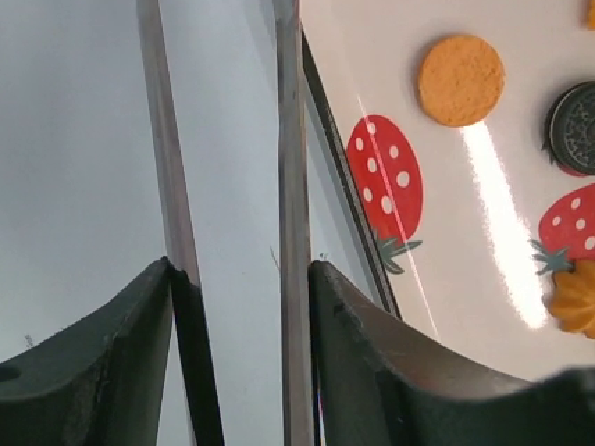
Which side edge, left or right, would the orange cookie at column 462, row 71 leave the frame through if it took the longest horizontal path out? left
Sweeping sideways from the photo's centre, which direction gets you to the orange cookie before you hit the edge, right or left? right
